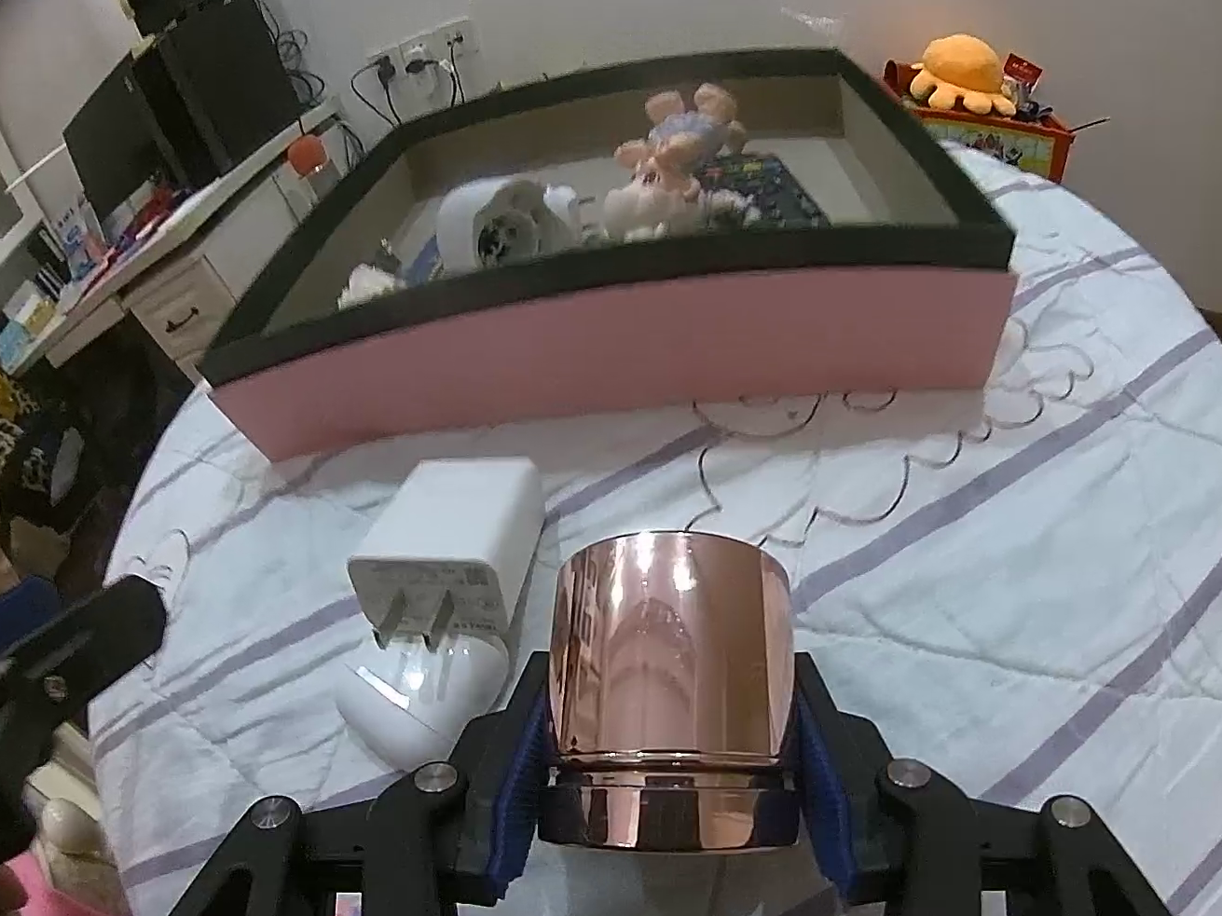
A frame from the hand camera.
**What's the copper cup's width?**
approx. 4.2 cm

**How far away from the viewer does the copper cup sit?**
approx. 8.9 cm

